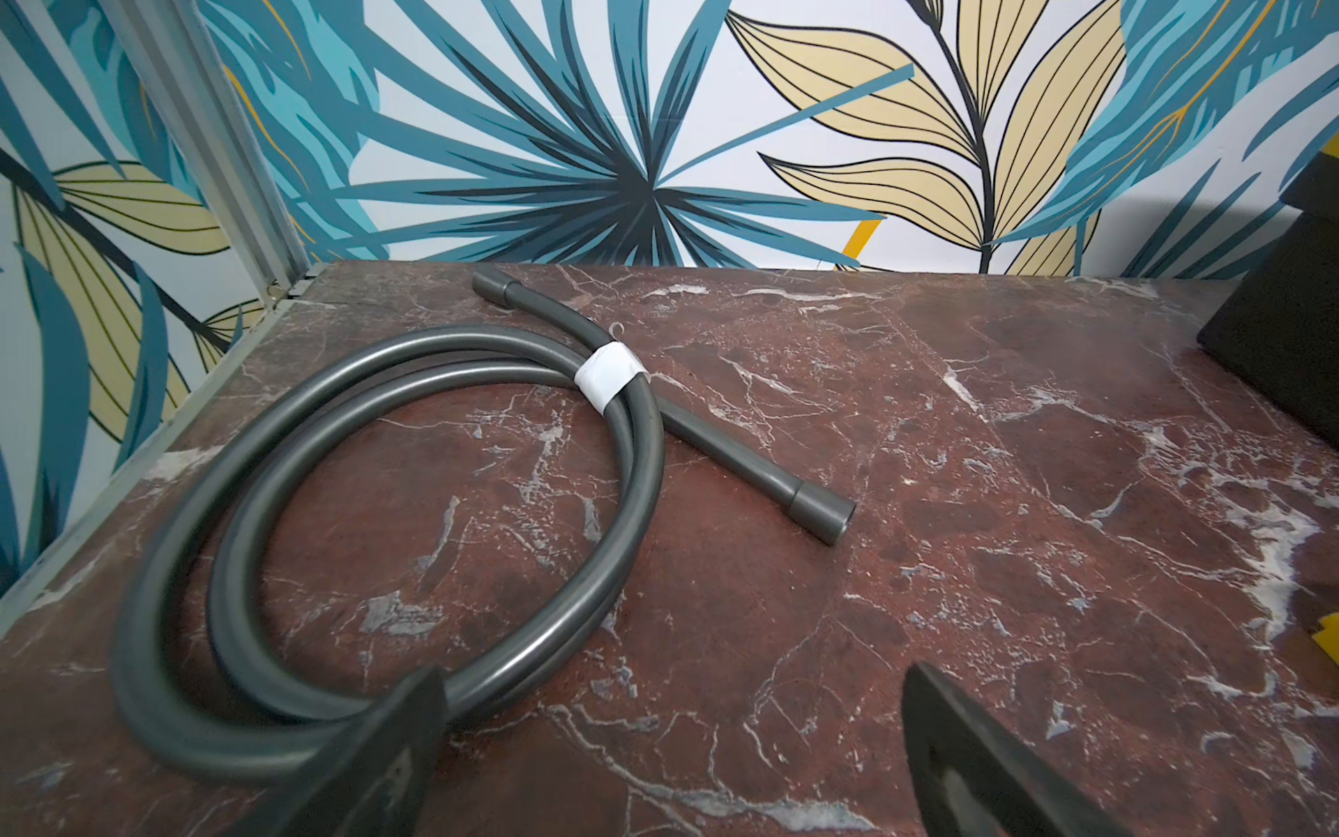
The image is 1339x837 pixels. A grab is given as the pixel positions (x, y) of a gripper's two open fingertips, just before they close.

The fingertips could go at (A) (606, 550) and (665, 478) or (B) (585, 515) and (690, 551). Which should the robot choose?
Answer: B

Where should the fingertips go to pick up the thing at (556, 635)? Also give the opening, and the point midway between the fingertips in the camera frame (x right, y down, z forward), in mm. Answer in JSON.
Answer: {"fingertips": [[602, 515], [680, 527]], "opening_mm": 37, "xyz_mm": [-13, 47, 220]}

